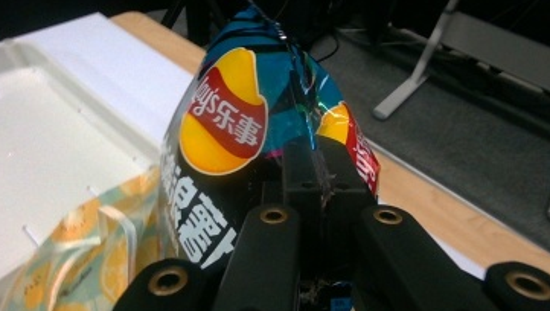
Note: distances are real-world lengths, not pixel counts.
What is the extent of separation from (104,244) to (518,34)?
1634 millimetres

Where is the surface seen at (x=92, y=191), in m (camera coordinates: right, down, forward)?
(-0.190, 0.037, 0.346)

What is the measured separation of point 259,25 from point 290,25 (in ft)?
4.98

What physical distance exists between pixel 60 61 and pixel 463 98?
170.2 centimetres

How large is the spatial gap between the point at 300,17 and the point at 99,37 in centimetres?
116.9

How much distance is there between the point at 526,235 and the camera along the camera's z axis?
1136 mm

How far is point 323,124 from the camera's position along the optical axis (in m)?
0.12

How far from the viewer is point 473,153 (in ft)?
4.51

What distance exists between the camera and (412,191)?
0.42 meters

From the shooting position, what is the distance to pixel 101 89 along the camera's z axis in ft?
1.49

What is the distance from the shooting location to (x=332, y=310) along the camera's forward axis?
9.1 cm

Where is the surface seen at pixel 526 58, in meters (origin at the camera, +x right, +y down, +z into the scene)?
(1.021, -0.394, 1.316)

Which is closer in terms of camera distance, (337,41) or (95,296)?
(95,296)

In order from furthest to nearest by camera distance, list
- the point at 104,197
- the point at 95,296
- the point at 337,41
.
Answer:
the point at 337,41, the point at 104,197, the point at 95,296

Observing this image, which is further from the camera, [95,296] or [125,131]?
[125,131]

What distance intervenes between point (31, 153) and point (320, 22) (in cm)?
160.9

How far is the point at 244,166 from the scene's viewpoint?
0.11 metres

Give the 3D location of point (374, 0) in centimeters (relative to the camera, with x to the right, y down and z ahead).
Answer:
(49.8, -77.9, 163.9)

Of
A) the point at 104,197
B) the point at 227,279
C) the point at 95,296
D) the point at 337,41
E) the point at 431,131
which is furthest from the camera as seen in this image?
the point at 337,41

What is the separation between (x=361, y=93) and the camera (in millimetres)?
1552

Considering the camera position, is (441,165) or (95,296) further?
(441,165)

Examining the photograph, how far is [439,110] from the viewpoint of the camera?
1539 millimetres

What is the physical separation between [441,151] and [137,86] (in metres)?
1.25
